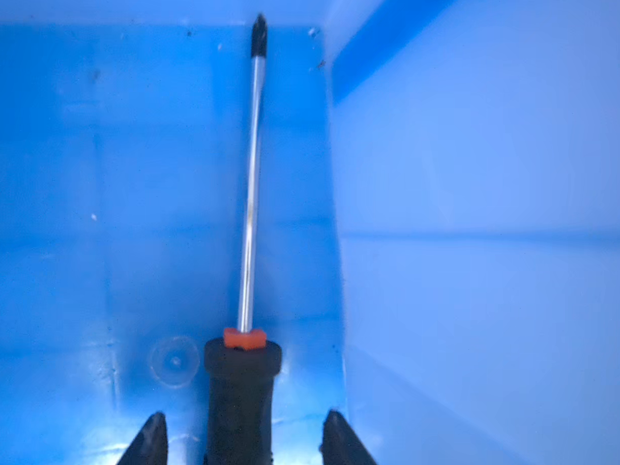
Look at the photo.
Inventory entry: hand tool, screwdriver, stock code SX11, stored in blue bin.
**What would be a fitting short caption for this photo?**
Screwdriver in a blue bin

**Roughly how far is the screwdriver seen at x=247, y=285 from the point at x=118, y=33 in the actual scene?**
Close to 9.1cm.

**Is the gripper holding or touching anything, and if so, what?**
No, its fingers are open on either side of the handle without appearing to touch it.

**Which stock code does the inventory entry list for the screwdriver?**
The stock code listed is SX11.

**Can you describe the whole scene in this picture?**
A screwdriver with a black handle, a red-orange collar and a shiny metal shaft lies in a blue container with smooth walls. Its dark tip points toward the top of the photo. Two dark gripper fingertips show at the bottom edge, one on each side of the handle.

